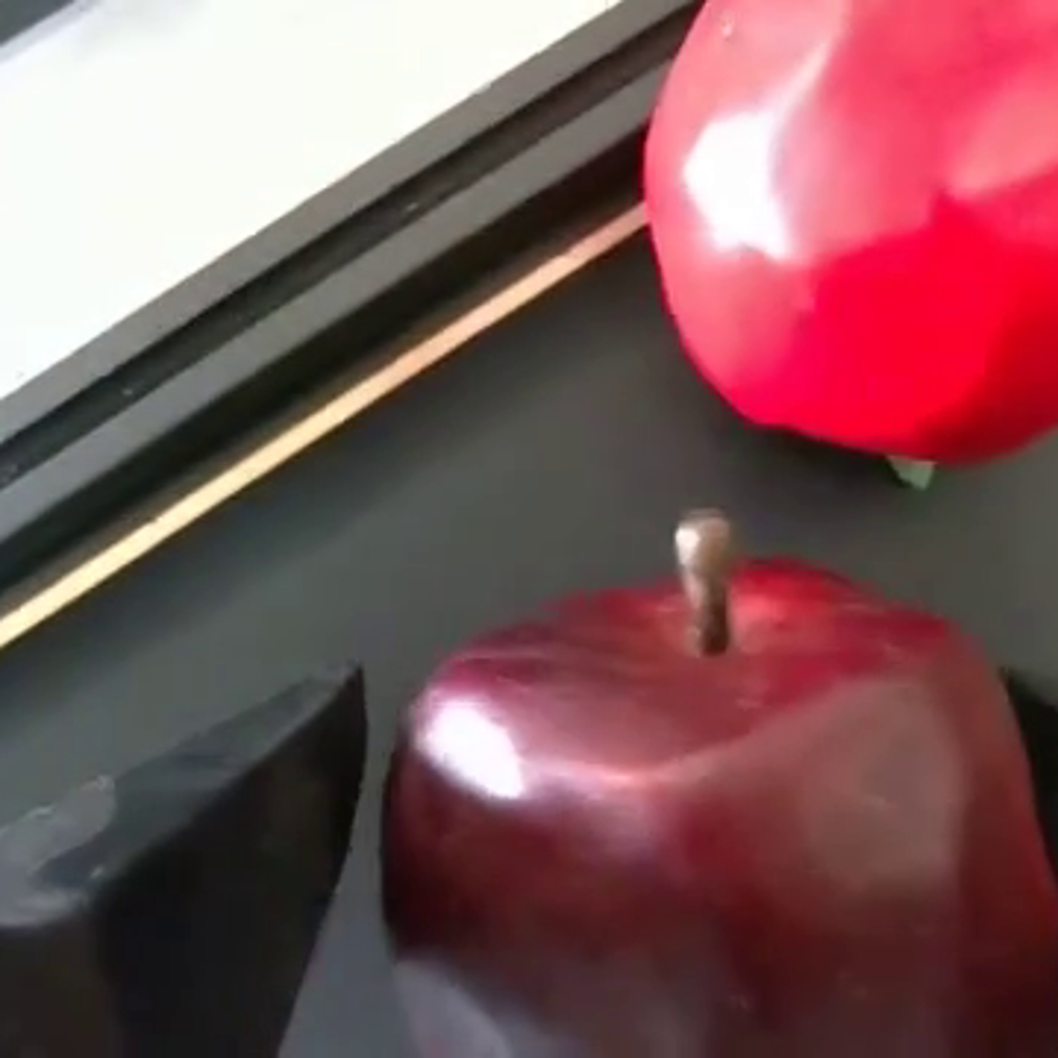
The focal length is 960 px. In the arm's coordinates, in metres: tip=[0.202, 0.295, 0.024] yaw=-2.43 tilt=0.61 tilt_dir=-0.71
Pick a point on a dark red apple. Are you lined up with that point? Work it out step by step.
Dark red apple: pixel (718, 794)
Going straight down, the gripper lands at: (681, 703)
Gap right in the image ≈ 0.004 m
Gap up in the image ≈ -0.010 m
Image right, in the arm's axes = (cos(yaw), sin(yaw)) = (cos(-2.43), sin(-2.43)) = (-0.757, -0.653)
Image up, in the arm's axes = (-sin(yaw), cos(yaw)) = (0.653, -0.757)
Move = gap right · image right + gap up · image up = 0.004 · (-0.757, -0.653) + (-0.010) · (0.653, -0.757) = (-0.010, 0.005) m
Target = tip + move = (0.202, 0.295) + (-0.010, 0.005) = (0.192, 0.300) m
Distance to move = √((-0.010)² + 0.005²) = 0.011 m
Lined up (within 0.02 m)? 0.011 < 0.02, so yes
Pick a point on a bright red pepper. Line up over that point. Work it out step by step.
Bright red pepper: pixel (959, 204)
Going straight down, the gripper lands at: (681, 703)
Gap right in the image ≈ 0.027 m
Gap up in the image ≈ 0.044 m
Image right, in the arm's axes = (cos(yaw), sin(yaw)) = (cos(-2.43), sin(-2.43)) = (-0.757, -0.653)
Image up, in the arm's axes = (-sin(yaw), cos(yaw)) = (0.653, -0.757)
Move = gap right · image right + gap up · image up = 0.027 · (-0.757, -0.653) + 0.044 · (0.653, -0.757) = (0.008, -0.051) m
Target = tip + move = (0.202, 0.295) + (0.008, -0.051) = (0.210, 0.244) m
Distance to move = √(0.008² + (-0.051)²) = 0.052 m
Lined up before moving (within 0.02 m)? 0.052 ≥ 0.02, so no
